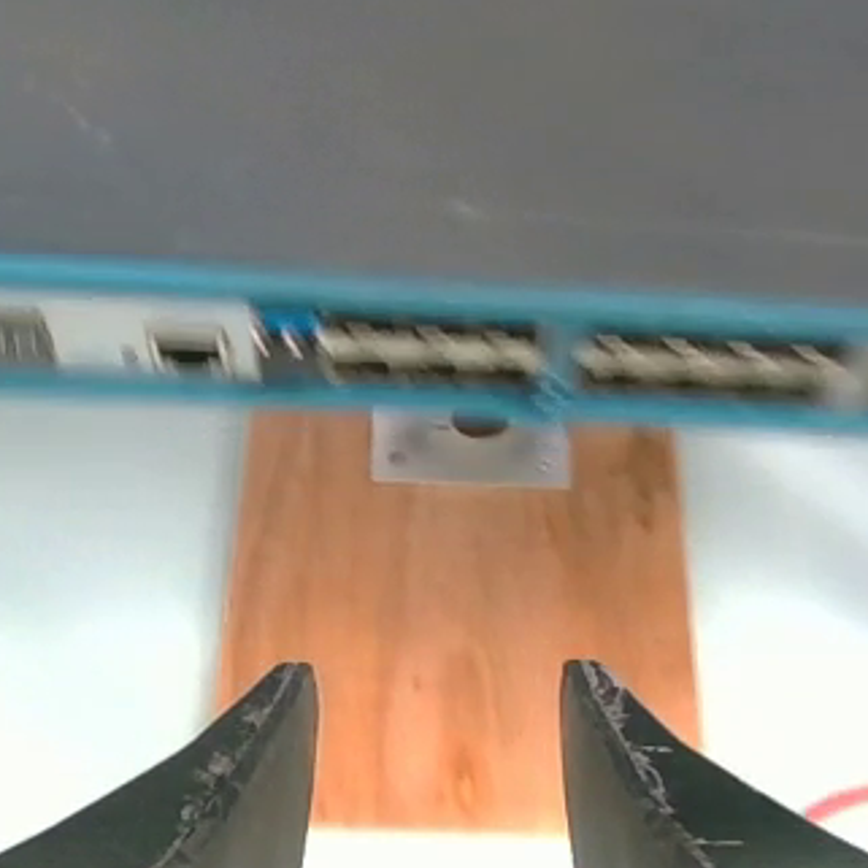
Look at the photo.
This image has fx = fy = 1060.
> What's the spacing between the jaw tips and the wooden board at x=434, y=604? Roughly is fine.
36 centimetres
